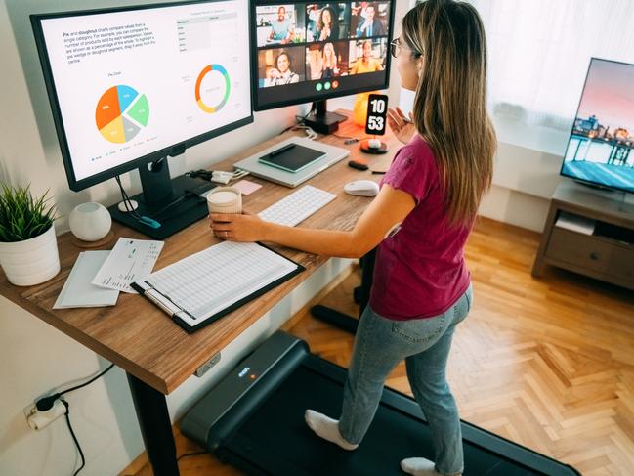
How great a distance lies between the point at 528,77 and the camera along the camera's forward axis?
2977 millimetres

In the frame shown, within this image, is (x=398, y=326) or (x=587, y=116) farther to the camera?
(x=587, y=116)

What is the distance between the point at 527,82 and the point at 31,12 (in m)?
2.53

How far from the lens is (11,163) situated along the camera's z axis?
4.31 ft

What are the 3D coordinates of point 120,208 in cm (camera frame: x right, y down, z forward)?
(-56, -8, 155)

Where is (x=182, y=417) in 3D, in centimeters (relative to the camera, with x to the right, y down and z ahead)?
(-50, 67, 205)

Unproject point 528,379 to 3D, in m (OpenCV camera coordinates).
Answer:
(0.88, 0.59, 2.28)

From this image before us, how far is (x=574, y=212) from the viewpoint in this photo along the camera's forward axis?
270cm

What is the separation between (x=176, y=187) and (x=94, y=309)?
23.1 inches

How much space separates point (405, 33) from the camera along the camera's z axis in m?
1.24

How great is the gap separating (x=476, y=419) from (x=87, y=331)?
1525 mm

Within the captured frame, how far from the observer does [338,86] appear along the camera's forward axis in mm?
2113

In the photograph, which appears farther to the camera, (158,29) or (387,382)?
(387,382)

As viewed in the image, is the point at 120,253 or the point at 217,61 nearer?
the point at 120,253

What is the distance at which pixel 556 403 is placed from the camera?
85.5 inches

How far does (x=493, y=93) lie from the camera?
312 centimetres

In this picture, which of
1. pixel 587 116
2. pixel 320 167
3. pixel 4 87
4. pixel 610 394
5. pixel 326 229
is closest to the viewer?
pixel 4 87

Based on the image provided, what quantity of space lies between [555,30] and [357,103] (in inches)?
50.4

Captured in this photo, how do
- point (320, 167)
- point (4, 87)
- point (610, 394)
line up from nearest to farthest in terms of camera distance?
point (4, 87) → point (320, 167) → point (610, 394)

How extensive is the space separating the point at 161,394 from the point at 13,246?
17.7 inches

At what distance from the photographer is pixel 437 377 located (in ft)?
5.21

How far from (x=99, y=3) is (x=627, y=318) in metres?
2.60

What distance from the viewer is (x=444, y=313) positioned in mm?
1443
